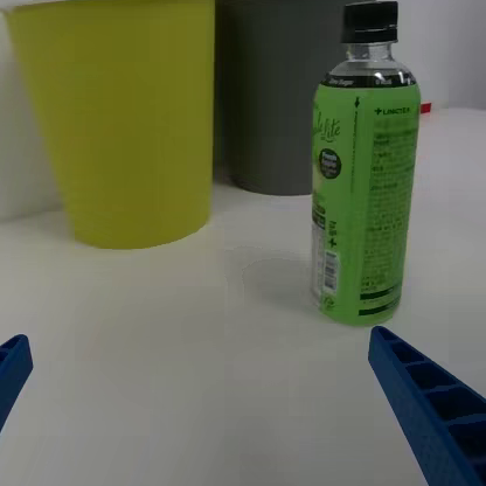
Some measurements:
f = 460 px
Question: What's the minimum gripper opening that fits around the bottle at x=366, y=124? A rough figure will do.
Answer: About 6 centimetres, judging by the image.

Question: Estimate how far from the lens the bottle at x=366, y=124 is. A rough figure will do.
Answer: Roughly 26 centimetres from the viewpoint.

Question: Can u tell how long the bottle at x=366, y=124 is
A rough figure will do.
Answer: It comes to about 20 centimetres.

